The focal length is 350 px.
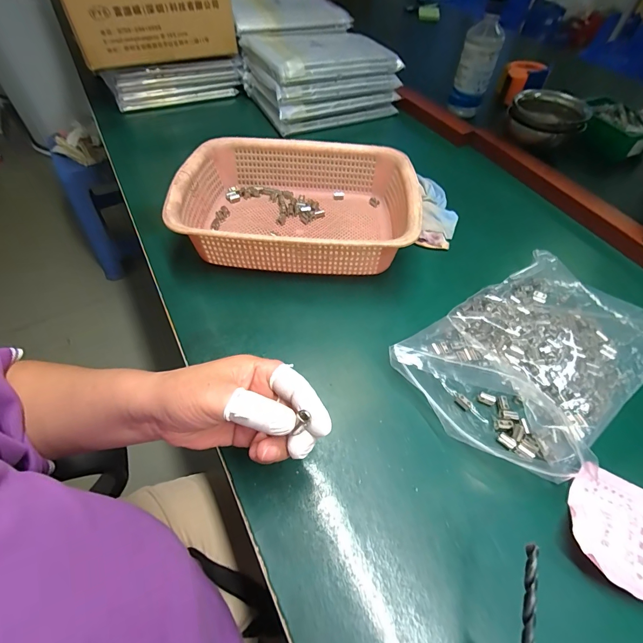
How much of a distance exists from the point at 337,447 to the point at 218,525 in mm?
276

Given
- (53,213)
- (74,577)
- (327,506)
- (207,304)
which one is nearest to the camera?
(74,577)

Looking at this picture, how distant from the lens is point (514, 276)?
0.432 metres

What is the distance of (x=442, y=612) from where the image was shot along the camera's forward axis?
24.5 centimetres

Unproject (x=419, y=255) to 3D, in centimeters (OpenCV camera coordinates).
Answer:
(13.2, -8.9, 46.6)

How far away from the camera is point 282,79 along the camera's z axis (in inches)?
23.19

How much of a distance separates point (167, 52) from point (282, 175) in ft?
1.181

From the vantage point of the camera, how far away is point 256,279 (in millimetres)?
428

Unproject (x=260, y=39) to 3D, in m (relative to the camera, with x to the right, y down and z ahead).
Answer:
(-0.119, -0.550, 0.675)

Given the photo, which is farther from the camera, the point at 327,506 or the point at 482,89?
the point at 482,89

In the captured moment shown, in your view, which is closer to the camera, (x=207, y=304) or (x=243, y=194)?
(x=207, y=304)

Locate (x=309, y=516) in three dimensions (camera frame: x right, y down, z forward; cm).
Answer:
(-1.0, 15.6, 27.6)

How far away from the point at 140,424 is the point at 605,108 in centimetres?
90.5

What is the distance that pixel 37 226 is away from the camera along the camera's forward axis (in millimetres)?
1858

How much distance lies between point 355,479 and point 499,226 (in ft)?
1.499

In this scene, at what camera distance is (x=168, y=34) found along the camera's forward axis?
60.0 centimetres

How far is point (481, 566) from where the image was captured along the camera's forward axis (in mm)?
263

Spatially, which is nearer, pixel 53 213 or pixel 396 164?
pixel 396 164

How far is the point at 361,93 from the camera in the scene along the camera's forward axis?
660mm

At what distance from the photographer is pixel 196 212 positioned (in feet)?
1.477

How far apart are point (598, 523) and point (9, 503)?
1.347ft

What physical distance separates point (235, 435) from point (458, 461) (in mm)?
198

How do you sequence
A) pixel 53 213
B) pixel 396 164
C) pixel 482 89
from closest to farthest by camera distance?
pixel 396 164
pixel 482 89
pixel 53 213
